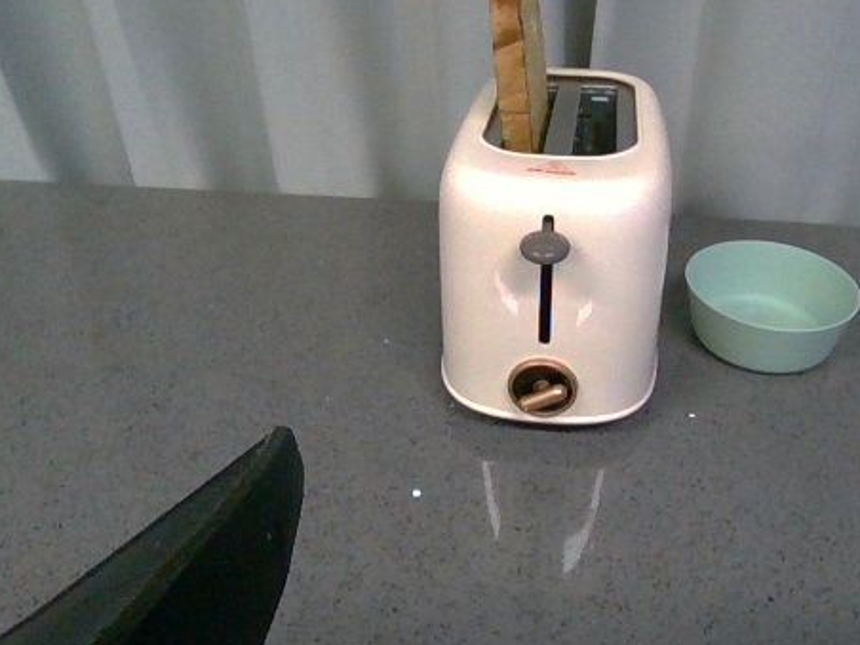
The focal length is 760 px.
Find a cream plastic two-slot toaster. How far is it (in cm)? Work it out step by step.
Pixel: (554, 233)
Endpoints: (440, 246), (666, 246)
Apparent size = 666 - 440 = 226 px
True size: about 12.0 cm
Distance from the camera = focal length * true size / apparent size = 760 * 12.0 / 226 = 40.4 cm
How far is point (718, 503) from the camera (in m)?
0.413
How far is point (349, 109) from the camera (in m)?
0.691
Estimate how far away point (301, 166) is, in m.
0.732
